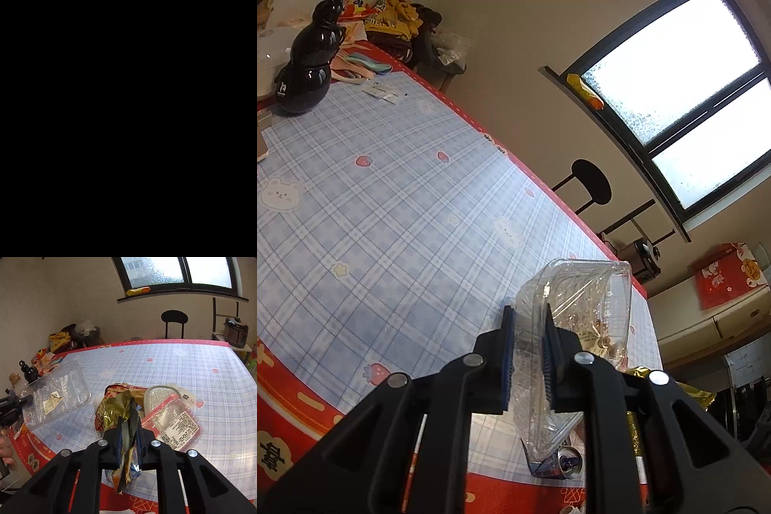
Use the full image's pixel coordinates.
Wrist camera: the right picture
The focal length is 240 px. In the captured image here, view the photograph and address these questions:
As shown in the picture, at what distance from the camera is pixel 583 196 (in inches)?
59.18

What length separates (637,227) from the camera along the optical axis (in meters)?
1.570

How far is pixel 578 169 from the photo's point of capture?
107.6 cm

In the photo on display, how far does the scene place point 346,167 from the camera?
27.1 centimetres

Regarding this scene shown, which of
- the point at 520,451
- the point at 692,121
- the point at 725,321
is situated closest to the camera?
the point at 520,451

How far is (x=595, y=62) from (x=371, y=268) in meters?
1.408

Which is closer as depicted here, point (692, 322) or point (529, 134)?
point (529, 134)

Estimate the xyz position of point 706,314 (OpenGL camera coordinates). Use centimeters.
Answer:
(139.9, -42.8, -133.0)

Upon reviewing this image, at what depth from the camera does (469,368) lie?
72 mm

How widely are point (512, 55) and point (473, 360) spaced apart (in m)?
1.358

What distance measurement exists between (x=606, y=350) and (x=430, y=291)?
22.0cm

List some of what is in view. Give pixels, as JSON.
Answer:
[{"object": "clear plastic clamshell tray", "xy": [580, 312]}, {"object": "black gourd-shaped bottle", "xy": [310, 67]}, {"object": "crushed blue can", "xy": [567, 462]}]

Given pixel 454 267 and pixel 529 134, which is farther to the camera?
pixel 529 134

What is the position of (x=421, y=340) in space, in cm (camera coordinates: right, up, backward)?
(-10.5, -9.4, -25.0)

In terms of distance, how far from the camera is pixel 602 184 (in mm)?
1050

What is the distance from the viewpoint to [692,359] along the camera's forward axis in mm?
1610

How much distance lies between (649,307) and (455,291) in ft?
6.574

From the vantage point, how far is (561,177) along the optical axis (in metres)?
1.414
